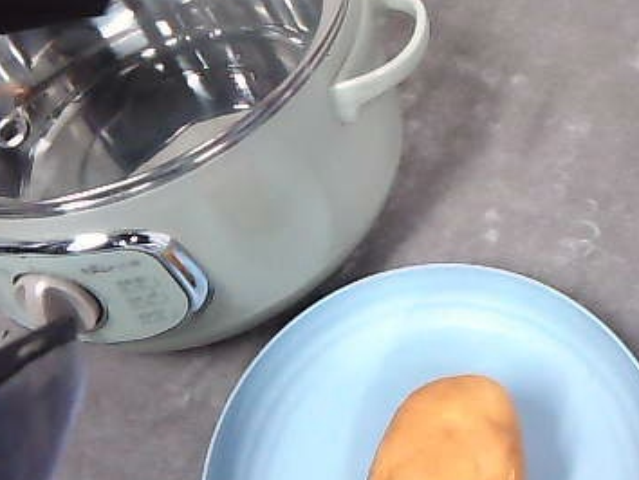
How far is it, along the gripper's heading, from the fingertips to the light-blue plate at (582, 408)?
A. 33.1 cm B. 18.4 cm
B
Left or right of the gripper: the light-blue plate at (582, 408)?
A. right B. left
A
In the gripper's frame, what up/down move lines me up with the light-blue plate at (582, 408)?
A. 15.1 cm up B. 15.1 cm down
B
